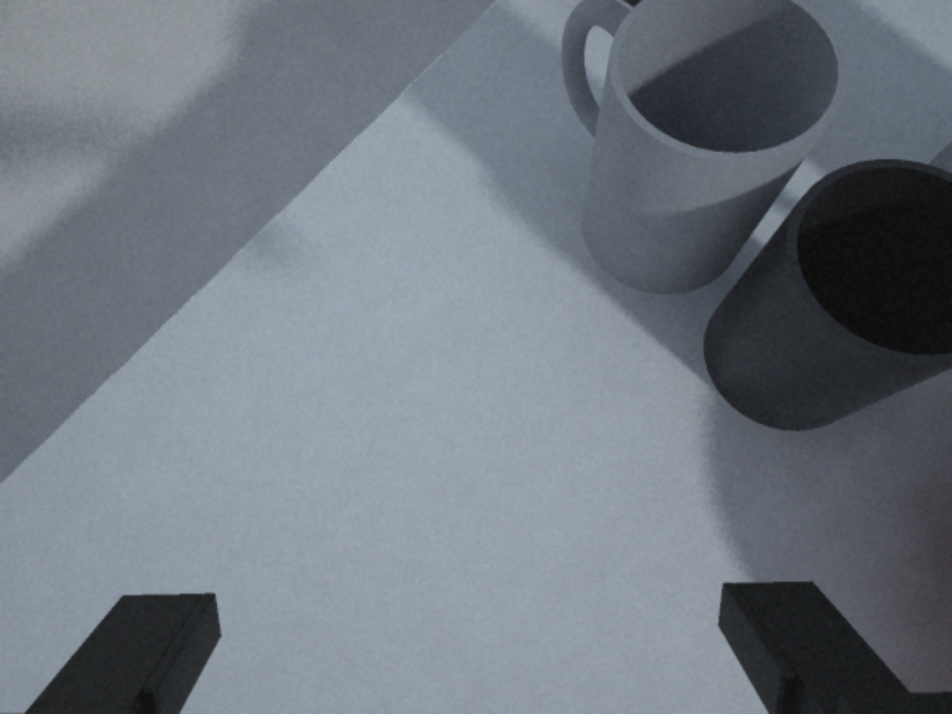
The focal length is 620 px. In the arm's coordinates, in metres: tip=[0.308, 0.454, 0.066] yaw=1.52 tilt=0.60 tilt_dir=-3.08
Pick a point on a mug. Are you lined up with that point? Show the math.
Mug: at (862, 280)
Spot straight below the gripper: (497, 584)
Gap right in the image ≈ 0.148 m
Gap up in the image ≈ 0.111 m
Image right, in the arm's axes = (cos(yaw), sin(yaw)) = (cos(1.52), sin(1.52)) = (0.051, 0.999)
Image up, in the arm's axes = (-sin(yaw), cos(yaw)) = (-0.999, 0.051)
Move = gap right × image right + gap up × image up = 0.148 × (0.051, 0.999) + 0.111 × (-0.999, 0.051) = (-0.103, 0.154) m
Goal = tip + move = (0.308, 0.454) + (-0.103, 0.154) = (0.205, 0.608) m
Length of the move = √((-0.103)² + 0.154²) = 0.185 m
Lined up (within 0.02 m)? 0.185 ≥ 0.02, so no
